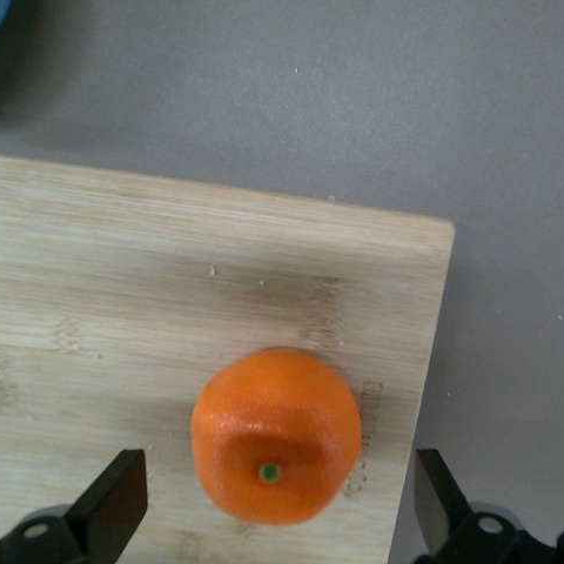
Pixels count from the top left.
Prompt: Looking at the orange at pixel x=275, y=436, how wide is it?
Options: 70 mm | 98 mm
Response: 70 mm

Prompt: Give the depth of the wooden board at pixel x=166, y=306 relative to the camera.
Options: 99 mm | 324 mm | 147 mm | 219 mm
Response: 219 mm

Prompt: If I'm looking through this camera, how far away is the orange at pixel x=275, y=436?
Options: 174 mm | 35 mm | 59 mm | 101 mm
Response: 174 mm

